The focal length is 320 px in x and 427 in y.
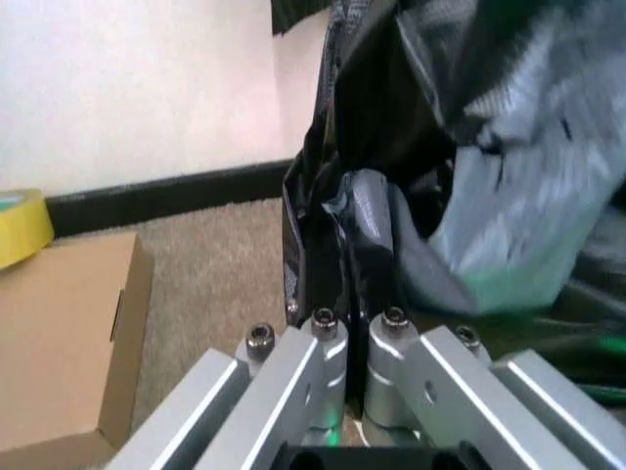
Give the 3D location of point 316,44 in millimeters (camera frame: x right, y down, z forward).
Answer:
(7, -189, 416)

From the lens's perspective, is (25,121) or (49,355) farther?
(25,121)

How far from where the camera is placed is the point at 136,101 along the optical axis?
0.41m

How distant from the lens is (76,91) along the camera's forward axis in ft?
1.29

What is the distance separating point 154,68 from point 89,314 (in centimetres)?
23.2

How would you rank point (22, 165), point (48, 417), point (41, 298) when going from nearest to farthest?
point (48, 417)
point (41, 298)
point (22, 165)

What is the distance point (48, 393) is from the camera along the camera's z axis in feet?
0.95

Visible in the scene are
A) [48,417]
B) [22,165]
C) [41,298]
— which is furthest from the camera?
[22,165]

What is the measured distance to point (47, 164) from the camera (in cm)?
44.0

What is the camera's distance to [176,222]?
1.665 feet

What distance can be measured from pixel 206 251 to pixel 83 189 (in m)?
0.20

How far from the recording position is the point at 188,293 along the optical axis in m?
0.43

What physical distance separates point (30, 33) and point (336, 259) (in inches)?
17.22

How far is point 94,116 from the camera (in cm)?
41.4

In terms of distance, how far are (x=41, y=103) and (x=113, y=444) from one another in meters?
0.33

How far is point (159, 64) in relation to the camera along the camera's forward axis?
1.291 ft

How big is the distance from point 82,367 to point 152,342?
3.48 inches

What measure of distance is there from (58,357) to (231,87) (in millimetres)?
302

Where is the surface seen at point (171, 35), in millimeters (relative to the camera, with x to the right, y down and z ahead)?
(-167, -180, 378)

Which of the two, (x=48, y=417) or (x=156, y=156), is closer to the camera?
(x=48, y=417)

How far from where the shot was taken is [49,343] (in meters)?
0.32

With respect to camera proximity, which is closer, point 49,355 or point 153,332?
point 49,355

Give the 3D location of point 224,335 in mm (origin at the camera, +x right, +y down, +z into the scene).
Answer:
(-107, 91, 392)
